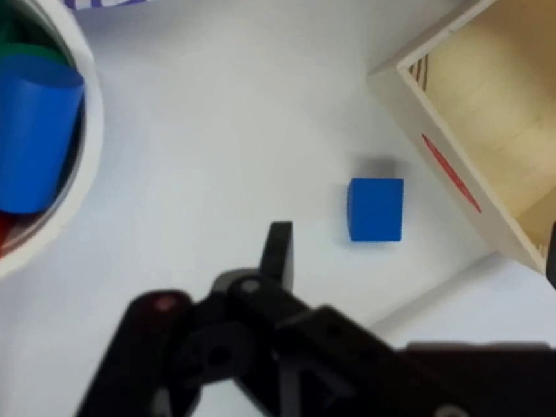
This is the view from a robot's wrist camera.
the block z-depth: 11 in
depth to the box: 11 in
